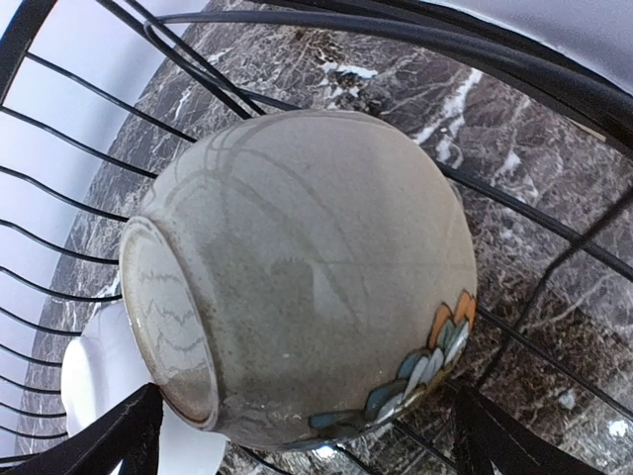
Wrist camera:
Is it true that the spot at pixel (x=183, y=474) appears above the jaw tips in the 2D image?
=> No.
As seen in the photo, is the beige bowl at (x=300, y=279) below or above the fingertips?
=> The beige bowl at (x=300, y=279) appears above the fingertips in the photo.
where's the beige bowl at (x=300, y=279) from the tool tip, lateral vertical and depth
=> From the current fingertip position, the beige bowl is reached by moving 0.2 cm to the left, 5.0 cm up and 0.4 cm back.
